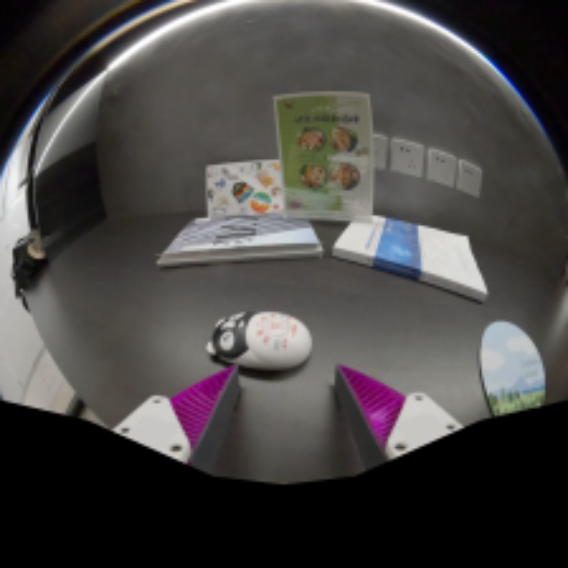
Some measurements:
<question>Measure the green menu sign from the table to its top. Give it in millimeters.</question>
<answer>312mm</answer>
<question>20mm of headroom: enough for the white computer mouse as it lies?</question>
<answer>no</answer>
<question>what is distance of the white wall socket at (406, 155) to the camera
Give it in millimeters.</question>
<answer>421mm</answer>
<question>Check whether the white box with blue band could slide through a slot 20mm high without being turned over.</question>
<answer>no</answer>
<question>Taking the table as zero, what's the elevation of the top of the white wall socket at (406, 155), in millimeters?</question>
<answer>234mm</answer>
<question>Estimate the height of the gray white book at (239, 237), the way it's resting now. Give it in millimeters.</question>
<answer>24mm</answer>
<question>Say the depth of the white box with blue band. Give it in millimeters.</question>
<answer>375mm</answer>
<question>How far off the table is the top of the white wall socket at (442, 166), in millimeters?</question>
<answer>235mm</answer>
